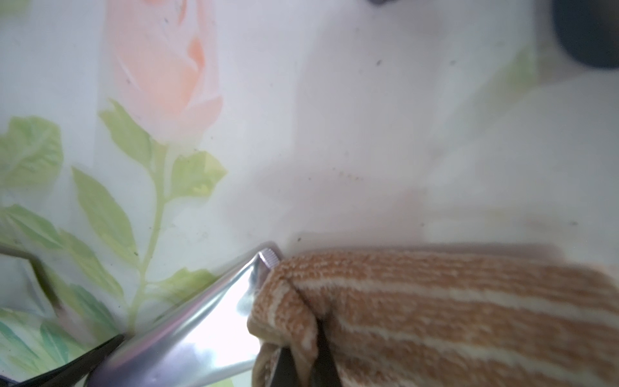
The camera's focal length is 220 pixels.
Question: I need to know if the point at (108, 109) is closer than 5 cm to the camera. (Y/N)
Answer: N

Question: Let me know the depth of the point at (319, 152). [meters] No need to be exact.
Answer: 0.07 m

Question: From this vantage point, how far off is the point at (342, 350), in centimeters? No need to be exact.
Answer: 8 cm

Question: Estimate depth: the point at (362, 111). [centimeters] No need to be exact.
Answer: 6 cm

